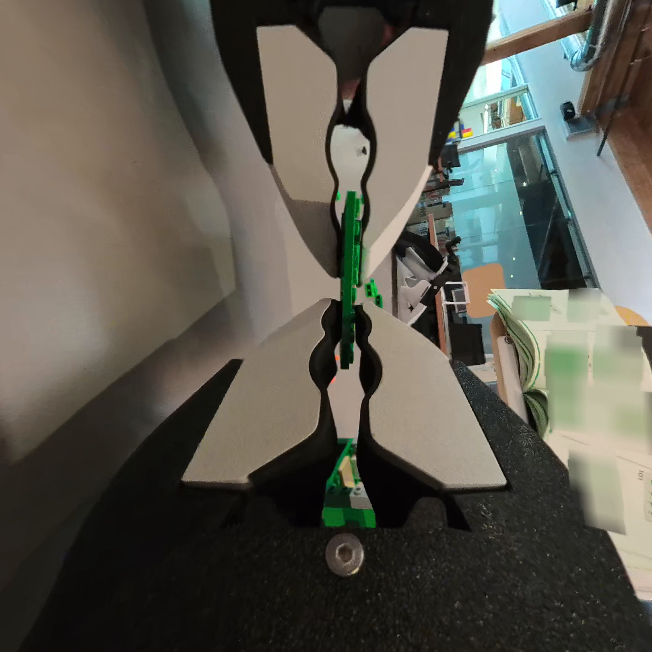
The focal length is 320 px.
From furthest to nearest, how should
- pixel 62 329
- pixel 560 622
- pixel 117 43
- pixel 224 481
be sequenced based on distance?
pixel 117 43 → pixel 62 329 → pixel 224 481 → pixel 560 622

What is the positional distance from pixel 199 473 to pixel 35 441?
5.1 centimetres

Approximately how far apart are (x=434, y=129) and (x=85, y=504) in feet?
0.536

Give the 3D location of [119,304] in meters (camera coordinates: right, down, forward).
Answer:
(-0.066, -0.006, 0.109)

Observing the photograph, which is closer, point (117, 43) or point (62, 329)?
point (62, 329)

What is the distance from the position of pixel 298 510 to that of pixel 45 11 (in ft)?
0.721

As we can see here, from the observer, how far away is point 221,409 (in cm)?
7.9

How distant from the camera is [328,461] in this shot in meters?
0.076

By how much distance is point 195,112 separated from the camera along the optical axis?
0.153m

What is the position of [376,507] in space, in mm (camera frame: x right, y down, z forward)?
(29, 102, 177)

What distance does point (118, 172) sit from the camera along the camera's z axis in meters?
0.115

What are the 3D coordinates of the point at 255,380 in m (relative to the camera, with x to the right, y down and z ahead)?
(-0.018, 0.015, 0.088)

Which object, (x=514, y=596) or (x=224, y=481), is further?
(x=224, y=481)

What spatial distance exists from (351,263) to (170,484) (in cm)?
8.6

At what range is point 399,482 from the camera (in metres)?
0.066

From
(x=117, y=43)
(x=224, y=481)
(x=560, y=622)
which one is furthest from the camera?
(x=117, y=43)

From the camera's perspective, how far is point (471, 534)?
0.171 feet

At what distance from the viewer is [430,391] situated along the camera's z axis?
3.21 inches

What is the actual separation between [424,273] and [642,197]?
5.003 m

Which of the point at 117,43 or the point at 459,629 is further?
the point at 117,43

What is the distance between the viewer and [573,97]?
4.673 metres

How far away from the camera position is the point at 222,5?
0.356ft

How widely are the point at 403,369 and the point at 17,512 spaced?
0.326 feet
